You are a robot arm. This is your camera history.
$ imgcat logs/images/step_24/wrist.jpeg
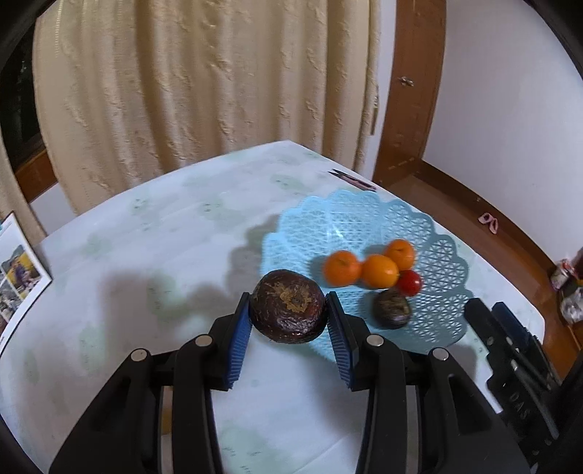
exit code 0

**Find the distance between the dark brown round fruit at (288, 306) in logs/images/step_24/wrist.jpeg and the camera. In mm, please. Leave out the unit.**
102

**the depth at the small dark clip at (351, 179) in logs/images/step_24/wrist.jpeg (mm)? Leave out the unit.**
397

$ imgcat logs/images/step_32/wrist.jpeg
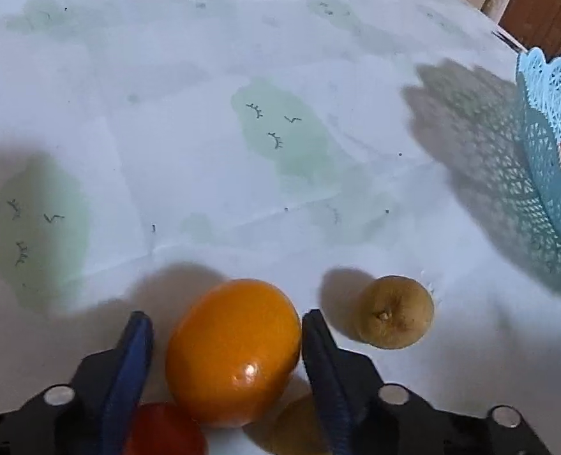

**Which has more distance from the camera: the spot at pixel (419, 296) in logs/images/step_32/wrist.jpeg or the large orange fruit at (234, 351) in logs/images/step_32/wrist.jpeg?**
spot at pixel (419, 296) in logs/images/step_32/wrist.jpeg

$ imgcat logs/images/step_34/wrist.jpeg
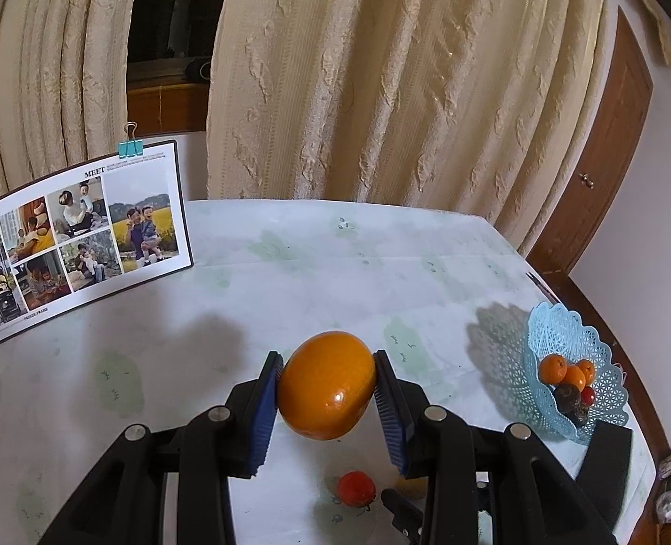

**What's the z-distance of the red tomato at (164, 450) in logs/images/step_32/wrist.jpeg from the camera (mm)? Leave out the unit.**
86

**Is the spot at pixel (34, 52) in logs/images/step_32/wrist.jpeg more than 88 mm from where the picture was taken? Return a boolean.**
true

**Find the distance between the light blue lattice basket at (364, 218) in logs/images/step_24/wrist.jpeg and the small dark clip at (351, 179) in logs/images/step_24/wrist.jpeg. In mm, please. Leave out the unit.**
153

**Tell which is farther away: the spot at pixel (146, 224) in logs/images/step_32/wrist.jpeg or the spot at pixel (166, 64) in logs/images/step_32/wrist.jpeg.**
spot at pixel (166, 64) in logs/images/step_32/wrist.jpeg

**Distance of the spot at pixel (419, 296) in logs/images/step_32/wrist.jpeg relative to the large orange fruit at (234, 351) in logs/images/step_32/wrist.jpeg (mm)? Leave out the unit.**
68

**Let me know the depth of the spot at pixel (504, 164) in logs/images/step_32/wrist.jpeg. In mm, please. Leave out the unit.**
219

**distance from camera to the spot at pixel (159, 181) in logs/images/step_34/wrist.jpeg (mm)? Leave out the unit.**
243

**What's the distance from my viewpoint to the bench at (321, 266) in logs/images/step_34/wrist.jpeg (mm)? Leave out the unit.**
349

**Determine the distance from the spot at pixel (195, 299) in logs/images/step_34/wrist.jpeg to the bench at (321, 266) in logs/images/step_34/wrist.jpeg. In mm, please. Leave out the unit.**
152

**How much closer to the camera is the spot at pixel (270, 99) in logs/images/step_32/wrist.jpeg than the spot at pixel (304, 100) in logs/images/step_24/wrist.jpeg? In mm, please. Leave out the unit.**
495

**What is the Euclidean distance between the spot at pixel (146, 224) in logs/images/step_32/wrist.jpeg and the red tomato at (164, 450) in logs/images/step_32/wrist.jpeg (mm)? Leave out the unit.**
85

